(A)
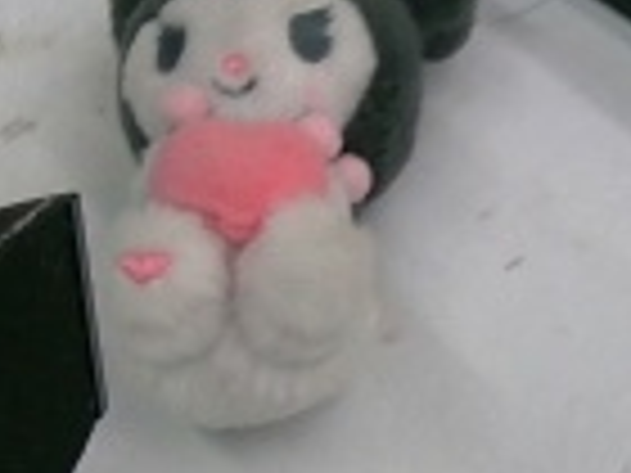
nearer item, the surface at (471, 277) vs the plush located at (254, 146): plush located at (254, 146)
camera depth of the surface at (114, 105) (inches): 10
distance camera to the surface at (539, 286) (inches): 8
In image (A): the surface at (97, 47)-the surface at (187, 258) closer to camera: surface at (187, 258)
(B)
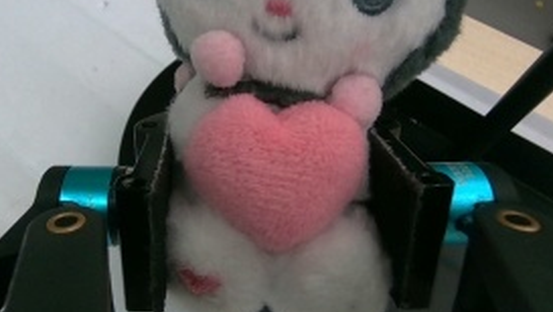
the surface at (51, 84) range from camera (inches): 10
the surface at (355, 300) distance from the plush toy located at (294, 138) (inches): 1
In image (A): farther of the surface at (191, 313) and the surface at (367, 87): surface at (367, 87)
